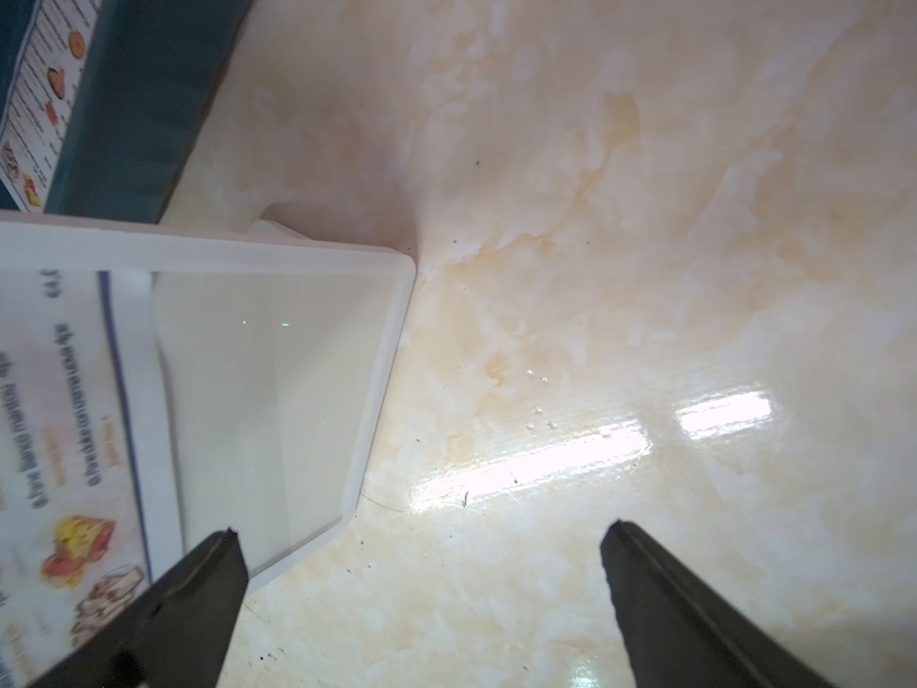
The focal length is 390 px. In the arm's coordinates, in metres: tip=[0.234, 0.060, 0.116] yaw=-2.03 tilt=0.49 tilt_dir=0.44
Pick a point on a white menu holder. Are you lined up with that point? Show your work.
White menu holder: pixel (279, 311)
Going straight down, the gripper lands at: (512, 401)
Offset right in the picture ~ -0.072 m
Offset up in the picture ~ 0.049 m
Picture right, in the arm's axes = (cos(yaw), sin(yaw)) = (cos(-2.03), sin(-2.03)) = (-0.443, -0.896)
Picture up, in the arm's axes = (-sin(yaw), cos(yaw)) = (0.896, -0.443)
Move = offset right * picture right + offset up * picture up = -0.072 * (-0.443, -0.896) + 0.049 * (0.896, -0.443) = (0.076, 0.043) m
New position = tip + move = (0.234, 0.060) + (0.076, 0.043) = (0.310, 0.103) m
Distance to move = sqrt(0.076**2 + 0.043**2) = 0.087 m
Lined up (within 0.02 m)? 0.087 >= 0.02, so no
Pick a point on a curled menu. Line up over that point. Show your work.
Curled menu: pixel (23, 364)
Going straight down, the gripper lands at: (512, 401)
Offset right in the picture ~ -0.090 m
Offset up in the picture ~ 0.042 m
Picture right, in the arm's axes = (cos(yaw), sin(yaw)) = (cos(-2.03), sin(-2.03)) = (-0.443, -0.896)
Picture up, in the arm's axes = (-sin(yaw), cos(yaw)) = (0.896, -0.443)
Move = offset right * picture right + offset up * picture up = -0.090 * (-0.443, -0.896) + 0.042 * (0.896, -0.443) = (0.078, 0.062) m
New position = tip + move = (0.234, 0.060) + (0.078, 0.062) = (0.312, 0.122) m
Distance to move = sqrt(0.078**2 + 0.062**2) = 0.100 m
Lined up to begin with (within 0.02 m)? 0.100 >= 0.02, so no
